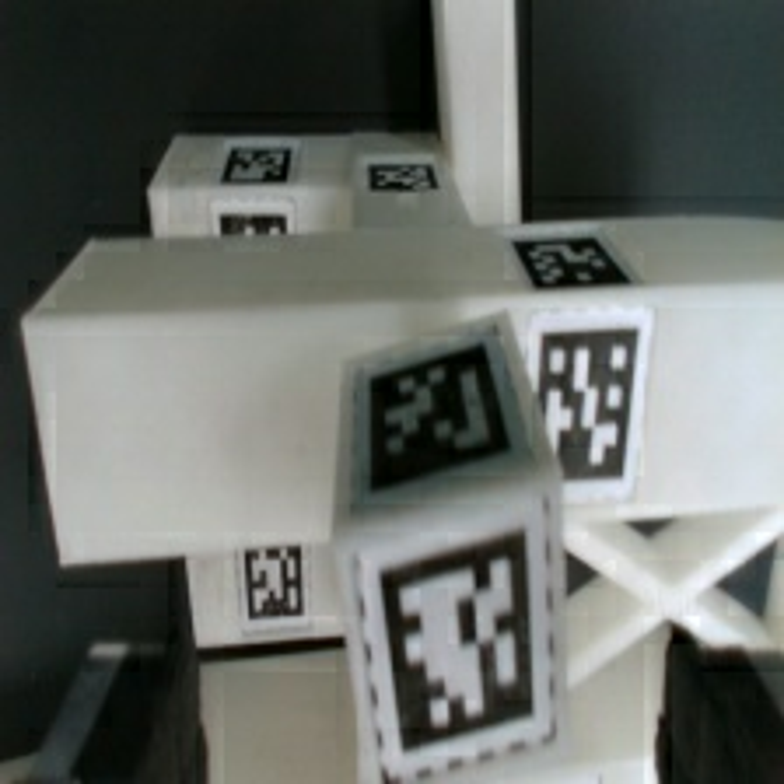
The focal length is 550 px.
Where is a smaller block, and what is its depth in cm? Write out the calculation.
Location: (446, 526)
Endpoints: (337, 555), (558, 545)
Size in the image = √((558 − 337)² + (555 − 545)²) = 221 px
Physical size ≈ 3.1 cm
Distance from the camera = focal length × physical size ÷ size in the image = 550 × 3.1 ÷ 221 = 7.7 cm
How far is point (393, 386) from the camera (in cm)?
9.5
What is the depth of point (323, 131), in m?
0.200
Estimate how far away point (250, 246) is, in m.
0.131
